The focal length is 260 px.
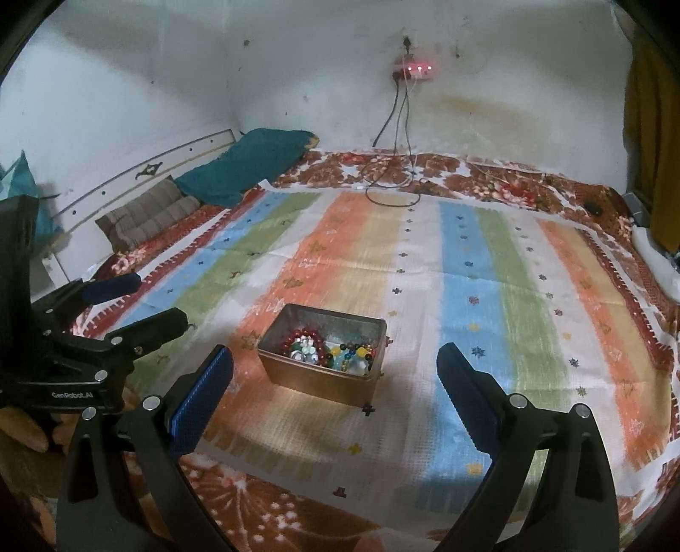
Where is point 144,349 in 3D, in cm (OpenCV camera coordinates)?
(-9.9, 3.6, 10.2)

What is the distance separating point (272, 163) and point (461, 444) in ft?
3.586

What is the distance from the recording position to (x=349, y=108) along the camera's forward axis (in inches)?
39.72

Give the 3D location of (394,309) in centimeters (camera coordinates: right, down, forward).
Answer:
(8.9, 5.2, 41.9)

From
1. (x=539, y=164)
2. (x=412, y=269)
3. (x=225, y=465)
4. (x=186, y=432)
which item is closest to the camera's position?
(x=186, y=432)

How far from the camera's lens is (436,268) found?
0.490 m

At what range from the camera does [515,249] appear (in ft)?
1.746

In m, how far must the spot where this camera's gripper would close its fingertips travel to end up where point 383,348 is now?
0.185

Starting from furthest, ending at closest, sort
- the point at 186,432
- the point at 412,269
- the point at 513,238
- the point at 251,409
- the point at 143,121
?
1. the point at 143,121
2. the point at 513,238
3. the point at 412,269
4. the point at 251,409
5. the point at 186,432

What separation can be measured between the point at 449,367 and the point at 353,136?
1208mm

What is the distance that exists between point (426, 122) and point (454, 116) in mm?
125

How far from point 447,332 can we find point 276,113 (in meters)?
1.287

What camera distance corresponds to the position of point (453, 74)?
75.0 centimetres

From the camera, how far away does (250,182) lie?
0.904 metres

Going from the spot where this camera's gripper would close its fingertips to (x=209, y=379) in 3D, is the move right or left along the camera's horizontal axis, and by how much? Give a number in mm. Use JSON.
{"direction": "left", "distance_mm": 51}

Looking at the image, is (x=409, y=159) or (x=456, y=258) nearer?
(x=456, y=258)

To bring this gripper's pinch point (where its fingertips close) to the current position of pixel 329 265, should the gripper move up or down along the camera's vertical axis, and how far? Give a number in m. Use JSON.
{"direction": "up", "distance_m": 0.062}

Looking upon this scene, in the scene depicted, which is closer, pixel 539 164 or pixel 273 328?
pixel 273 328

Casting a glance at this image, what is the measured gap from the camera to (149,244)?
659 millimetres

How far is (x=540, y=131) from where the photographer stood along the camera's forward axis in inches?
28.82

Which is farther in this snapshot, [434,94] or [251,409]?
[434,94]

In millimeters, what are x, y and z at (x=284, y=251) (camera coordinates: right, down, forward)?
(-124, -60, 579)

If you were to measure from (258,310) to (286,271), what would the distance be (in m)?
0.115

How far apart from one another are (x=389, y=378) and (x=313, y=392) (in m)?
0.100

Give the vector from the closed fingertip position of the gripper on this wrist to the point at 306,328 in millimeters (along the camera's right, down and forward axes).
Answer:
(-50, 37, 247)

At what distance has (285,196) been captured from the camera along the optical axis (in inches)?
34.35

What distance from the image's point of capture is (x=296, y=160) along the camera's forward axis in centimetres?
109.3
